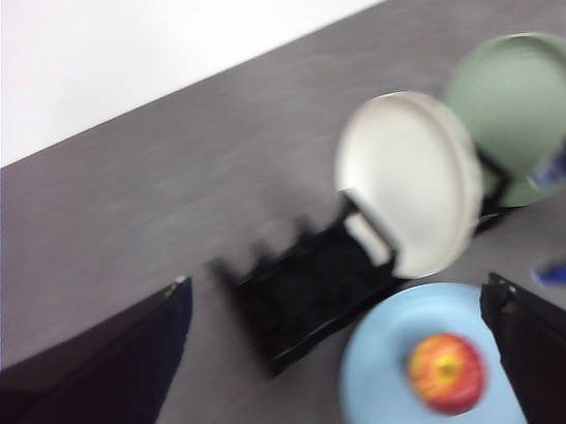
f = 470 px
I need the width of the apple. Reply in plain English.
roughly 2.6 in
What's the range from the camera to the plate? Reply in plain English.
Its depth is about 19.2 in.
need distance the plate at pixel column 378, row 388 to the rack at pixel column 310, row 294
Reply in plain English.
Roughly 4.9 in in a straight line.
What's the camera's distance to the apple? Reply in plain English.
The depth is 16.9 in.
